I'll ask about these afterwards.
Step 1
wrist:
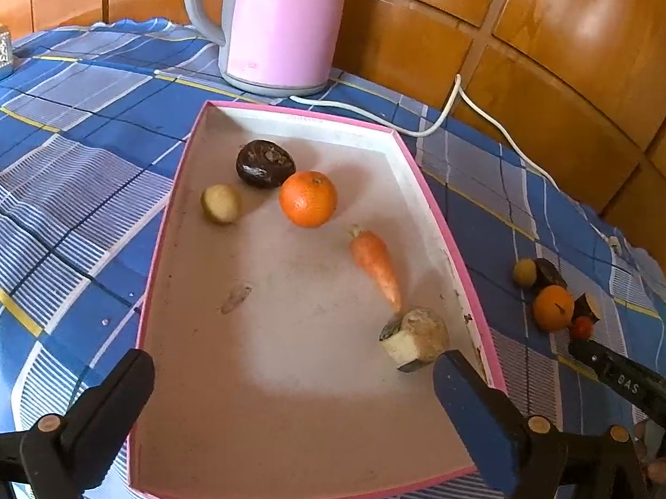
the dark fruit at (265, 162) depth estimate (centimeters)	24
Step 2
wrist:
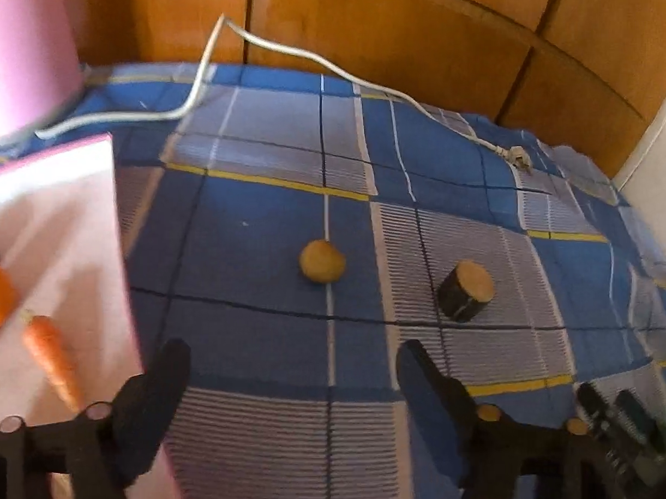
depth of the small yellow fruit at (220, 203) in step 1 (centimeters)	20
